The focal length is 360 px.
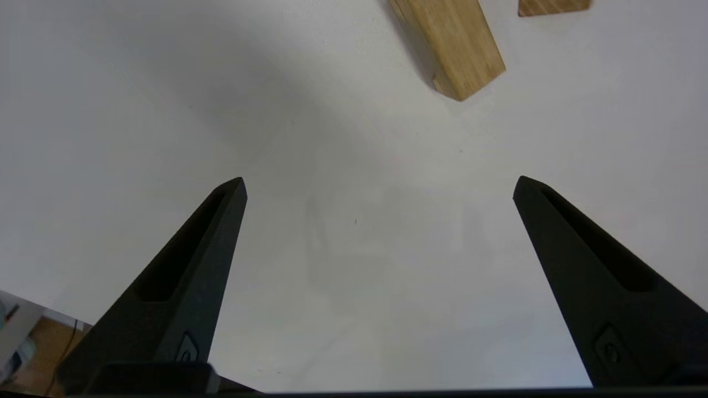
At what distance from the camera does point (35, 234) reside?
20.0cm

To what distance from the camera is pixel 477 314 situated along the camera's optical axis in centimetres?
31.5

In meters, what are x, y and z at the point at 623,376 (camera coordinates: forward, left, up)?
(0.073, -0.055, -0.036)

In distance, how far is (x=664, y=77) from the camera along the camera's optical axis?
0.242m

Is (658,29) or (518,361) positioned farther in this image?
(518,361)

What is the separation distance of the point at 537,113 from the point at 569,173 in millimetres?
62

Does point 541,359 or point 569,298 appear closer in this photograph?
point 569,298

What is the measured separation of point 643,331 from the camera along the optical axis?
67mm

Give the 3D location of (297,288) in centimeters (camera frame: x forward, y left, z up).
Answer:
(25.9, 4.5, -6.1)

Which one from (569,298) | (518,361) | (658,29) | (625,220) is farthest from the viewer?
(518,361)

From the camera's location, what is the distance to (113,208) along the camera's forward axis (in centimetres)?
20.3

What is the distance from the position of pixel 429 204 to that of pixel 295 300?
4.74 inches

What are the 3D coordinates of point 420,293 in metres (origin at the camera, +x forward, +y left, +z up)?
(0.288, -0.049, -0.072)

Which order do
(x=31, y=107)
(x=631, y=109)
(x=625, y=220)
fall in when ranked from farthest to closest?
(x=625, y=220)
(x=631, y=109)
(x=31, y=107)

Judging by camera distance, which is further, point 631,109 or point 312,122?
point 631,109

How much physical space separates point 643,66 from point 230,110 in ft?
0.869

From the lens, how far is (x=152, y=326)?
0.221 ft

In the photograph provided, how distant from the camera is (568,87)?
230 mm

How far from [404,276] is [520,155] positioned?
12.1 centimetres

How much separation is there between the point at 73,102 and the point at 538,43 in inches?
10.05

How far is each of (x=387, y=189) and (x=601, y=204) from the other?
7.22 inches

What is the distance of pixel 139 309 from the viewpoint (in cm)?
7.1

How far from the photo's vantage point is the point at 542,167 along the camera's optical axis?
255 millimetres
